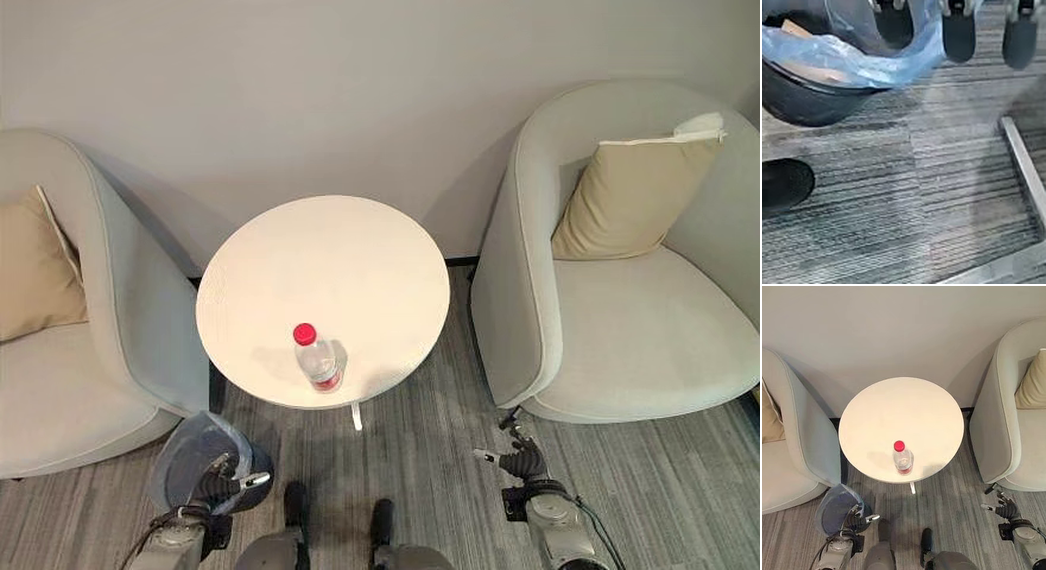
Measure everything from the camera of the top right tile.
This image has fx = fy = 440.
A string stretched from pixel (x=852, y=148) to pixel (x=815, y=265) would measure 159 millimetres.
Seen from the camera, pixel (x=1001, y=107) lies at a depth of 701 millimetres.
In the real scene, pixel (x=829, y=174) and pixel (x=809, y=195) are separated by 38 millimetres, point to point.
The z-distance from the camera to pixel (x=796, y=245) is 634 millimetres.
The range from the camera to pixel (x=815, y=265) is 636 millimetres.
Pixel (x=809, y=195) is at a depth of 632 millimetres.
The z-distance from the camera to pixel (x=829, y=174) is 648 millimetres.
